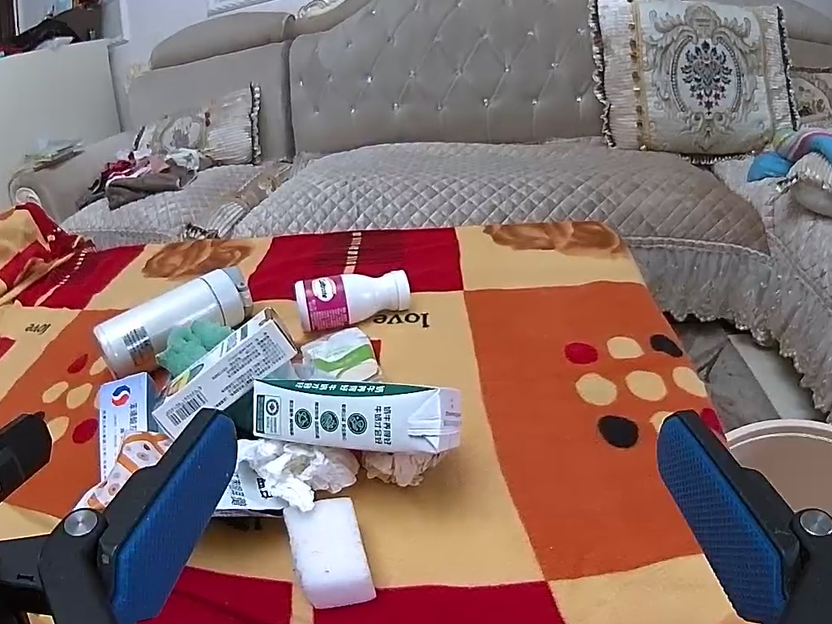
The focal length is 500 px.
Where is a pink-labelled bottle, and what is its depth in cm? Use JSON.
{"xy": [329, 303], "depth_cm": 45.0}
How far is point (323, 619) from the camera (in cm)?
21.1
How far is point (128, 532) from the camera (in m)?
0.063
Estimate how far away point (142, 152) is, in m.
1.627
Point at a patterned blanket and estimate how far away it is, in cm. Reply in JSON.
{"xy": [545, 584], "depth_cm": 22.3}
